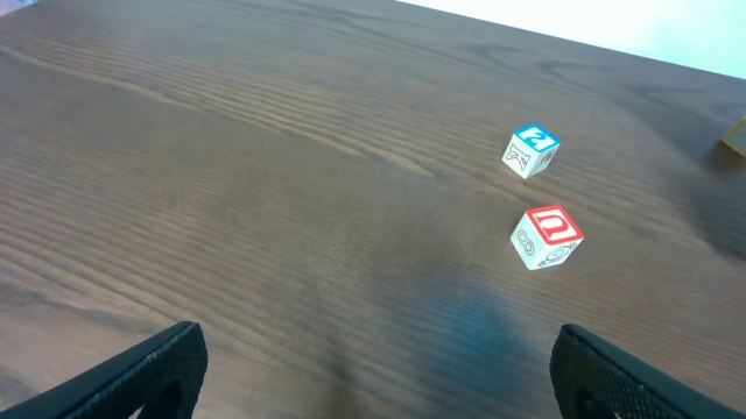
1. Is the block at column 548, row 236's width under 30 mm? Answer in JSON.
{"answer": false}
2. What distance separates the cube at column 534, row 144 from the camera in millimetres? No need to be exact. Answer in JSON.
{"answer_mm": 307}
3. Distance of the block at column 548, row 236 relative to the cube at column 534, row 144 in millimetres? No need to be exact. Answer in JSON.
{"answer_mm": 95}
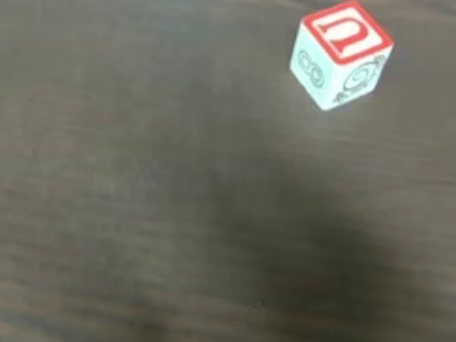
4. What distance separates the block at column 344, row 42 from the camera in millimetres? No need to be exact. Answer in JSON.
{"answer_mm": 256}
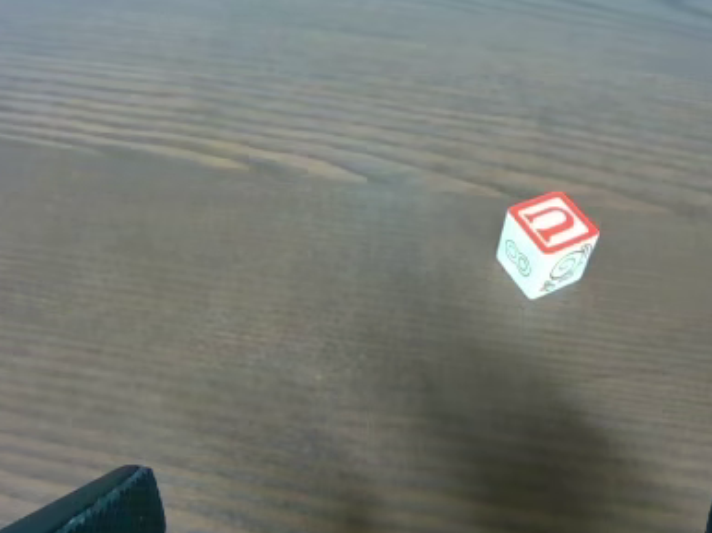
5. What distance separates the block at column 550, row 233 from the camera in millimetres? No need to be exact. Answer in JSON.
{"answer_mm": 252}
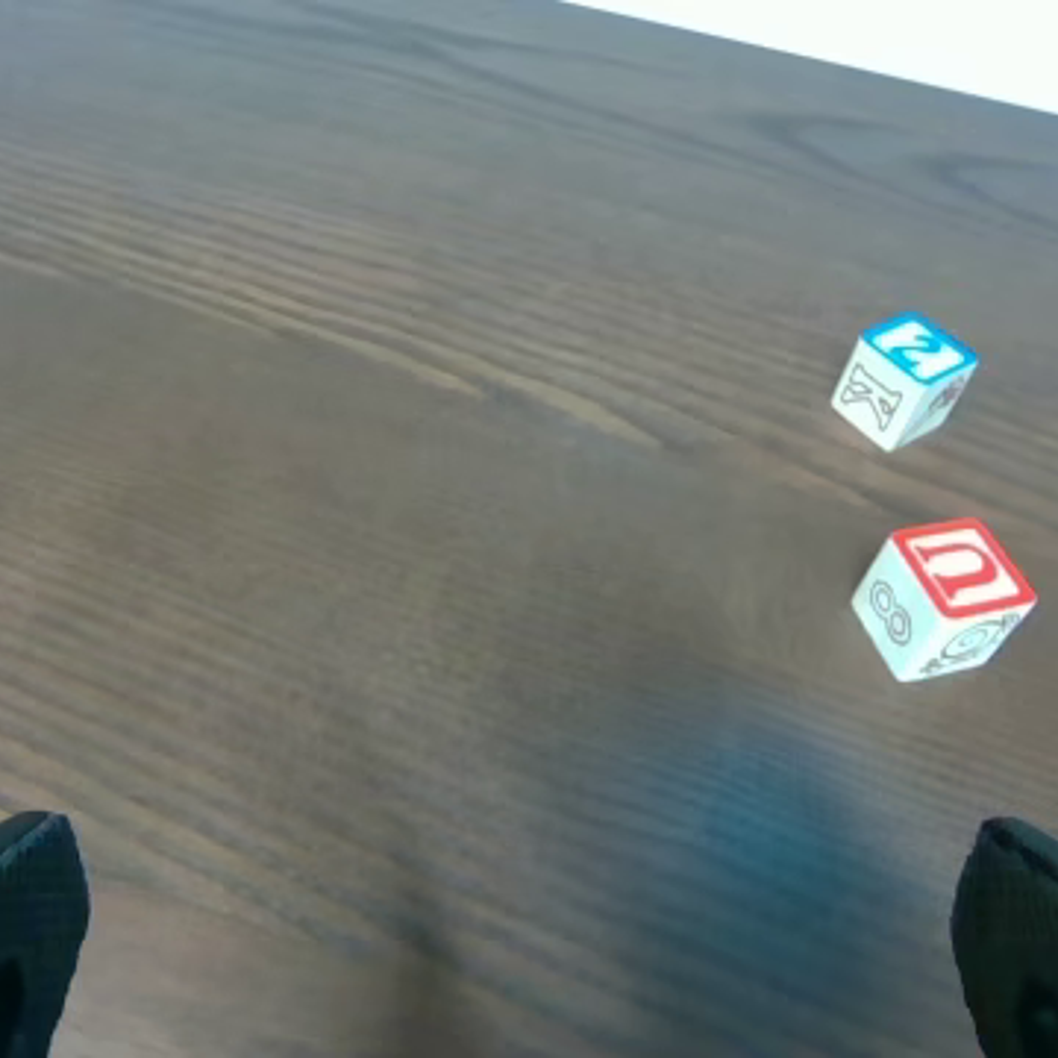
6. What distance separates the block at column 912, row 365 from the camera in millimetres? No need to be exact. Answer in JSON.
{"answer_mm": 307}
